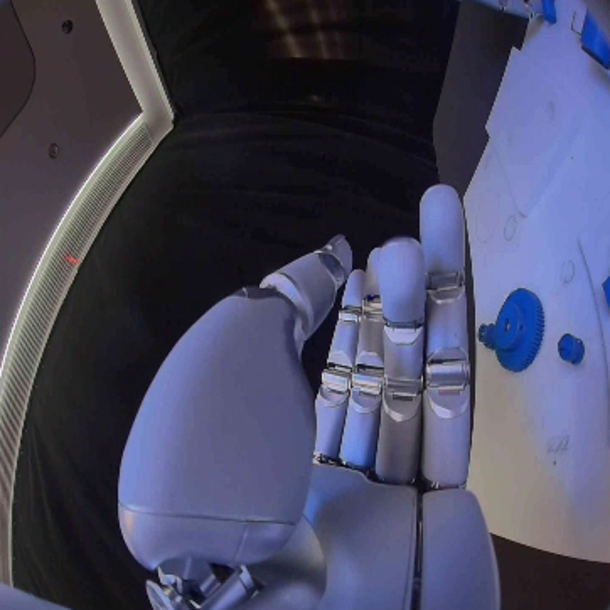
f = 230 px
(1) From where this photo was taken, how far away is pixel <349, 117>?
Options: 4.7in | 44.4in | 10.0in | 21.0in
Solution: 44.4in
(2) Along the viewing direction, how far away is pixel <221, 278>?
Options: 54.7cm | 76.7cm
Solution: 76.7cm
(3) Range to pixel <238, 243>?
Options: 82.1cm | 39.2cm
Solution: 82.1cm
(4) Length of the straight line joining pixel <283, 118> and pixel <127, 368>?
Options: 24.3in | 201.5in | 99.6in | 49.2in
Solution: 49.2in
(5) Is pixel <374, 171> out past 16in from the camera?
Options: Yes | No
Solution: Yes
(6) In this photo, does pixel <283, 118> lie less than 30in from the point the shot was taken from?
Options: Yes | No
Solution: No
